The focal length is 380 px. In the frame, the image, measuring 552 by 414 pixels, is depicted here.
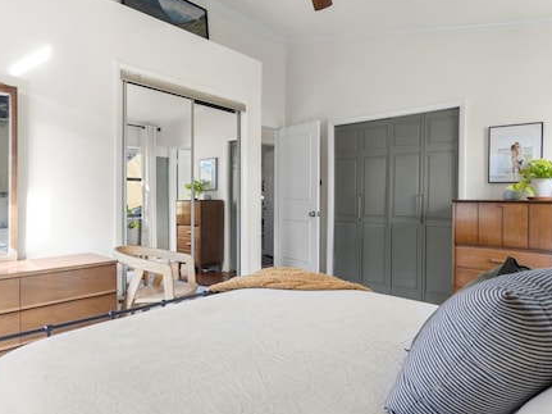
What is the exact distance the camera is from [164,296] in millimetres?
2612

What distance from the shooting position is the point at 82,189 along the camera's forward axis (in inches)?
111

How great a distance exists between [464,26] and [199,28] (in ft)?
8.98

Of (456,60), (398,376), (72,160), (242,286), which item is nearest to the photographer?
(398,376)

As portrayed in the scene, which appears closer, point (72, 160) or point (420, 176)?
point (72, 160)

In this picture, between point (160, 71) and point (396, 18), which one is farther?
point (396, 18)

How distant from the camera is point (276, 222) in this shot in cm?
521

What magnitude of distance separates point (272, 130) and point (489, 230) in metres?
3.08

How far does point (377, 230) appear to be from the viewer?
444 cm

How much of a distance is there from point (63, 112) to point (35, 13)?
0.64m

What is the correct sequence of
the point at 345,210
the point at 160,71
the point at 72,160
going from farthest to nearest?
the point at 345,210
the point at 160,71
the point at 72,160

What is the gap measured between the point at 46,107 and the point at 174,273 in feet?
5.10

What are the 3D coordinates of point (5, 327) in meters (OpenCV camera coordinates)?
(-1.42, 0.63, 2.08)

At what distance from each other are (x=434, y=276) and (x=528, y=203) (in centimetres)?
129

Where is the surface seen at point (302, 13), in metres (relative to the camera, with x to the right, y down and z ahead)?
(0.30, -2.13, 4.17)

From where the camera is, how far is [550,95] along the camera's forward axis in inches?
132

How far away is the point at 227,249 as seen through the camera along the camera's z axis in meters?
4.10

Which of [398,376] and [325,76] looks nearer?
[398,376]

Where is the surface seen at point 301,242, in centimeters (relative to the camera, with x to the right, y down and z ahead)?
(34, 46, 487)

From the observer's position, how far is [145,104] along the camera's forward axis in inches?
127

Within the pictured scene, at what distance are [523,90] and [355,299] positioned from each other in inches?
125

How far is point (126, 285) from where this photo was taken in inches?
118

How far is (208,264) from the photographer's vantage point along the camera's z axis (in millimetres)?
3980
